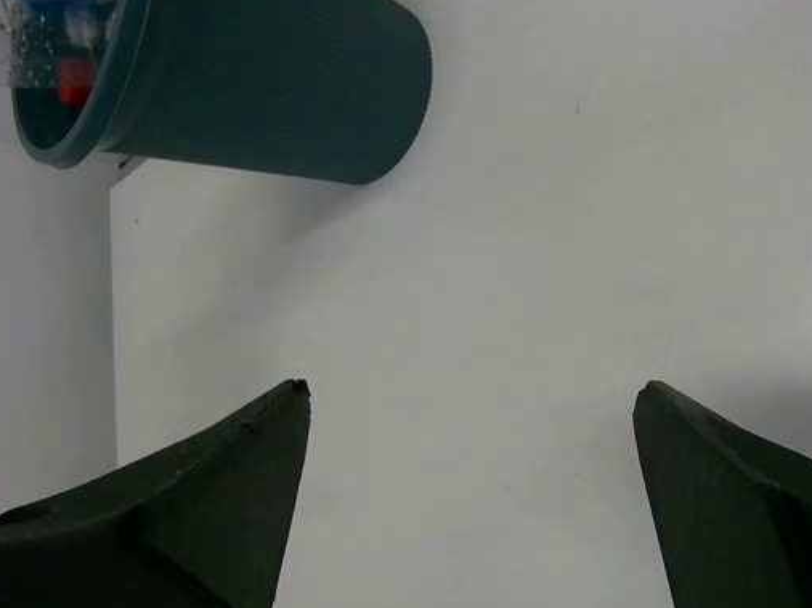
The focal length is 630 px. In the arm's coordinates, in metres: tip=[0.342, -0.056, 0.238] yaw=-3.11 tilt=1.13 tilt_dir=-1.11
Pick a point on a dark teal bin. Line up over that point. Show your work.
Dark teal bin: at (255, 56)
Going straight down, the gripper lands at: (784, 377)
Error right in the image ≈ -0.259 m
Error up in the image ≈ 0.204 m
Image right, in the arm's axes = (cos(yaw), sin(yaw)) = (cos(-3.11), sin(-3.11)) = (-1.000, -0.032)
Image up, in the arm's axes = (-sin(yaw), cos(yaw)) = (0.032, -1.000)
Move = error right * image right + error up * image up = -0.259 * (-1.000, -0.032) + 0.204 * (0.032, -1.000) = (0.266, -0.196) m
Goal = tip + move = (0.342, -0.056) + (0.266, -0.196) = (0.608, -0.252) m
Distance to move = sqrt(0.266^2 + (-0.196)^2) = 0.330 m
Lined up before moving (within 0.02 m)? 0.330 >= 0.02, so no
